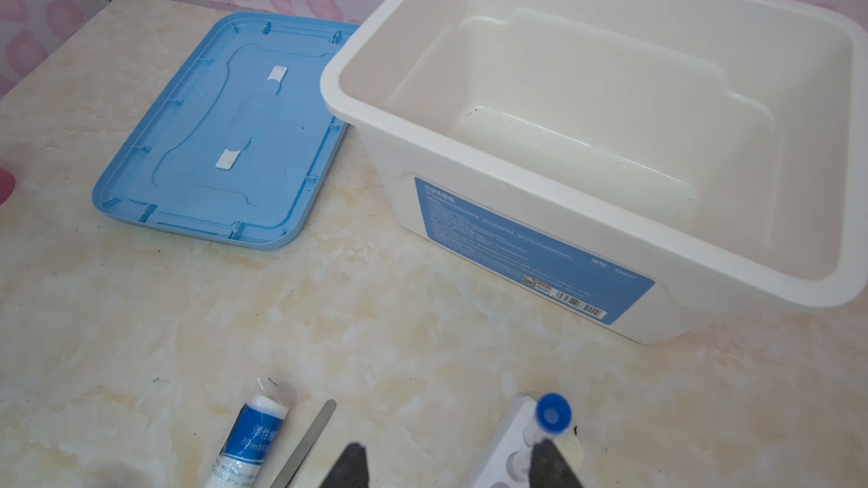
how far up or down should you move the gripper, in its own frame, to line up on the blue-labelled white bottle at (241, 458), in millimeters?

The up/down move of the end effector in its own frame that lines it up with the blue-labelled white bottle at (241, 458) is 176 mm down.

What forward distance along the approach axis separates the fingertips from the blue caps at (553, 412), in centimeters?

5.8 cm along the approach axis.

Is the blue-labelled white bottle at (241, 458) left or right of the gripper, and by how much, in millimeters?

My estimate is 148 mm to the left.

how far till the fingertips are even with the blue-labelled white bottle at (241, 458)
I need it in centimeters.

The blue-labelled white bottle at (241, 458) is 12.8 cm ahead.

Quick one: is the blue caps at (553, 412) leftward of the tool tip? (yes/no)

no

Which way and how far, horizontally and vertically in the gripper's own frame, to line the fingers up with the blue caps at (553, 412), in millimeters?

The in-plane displacement from the gripper axis to the blue caps at (553, 412) amounts to 49 mm to the right and 52 mm down.

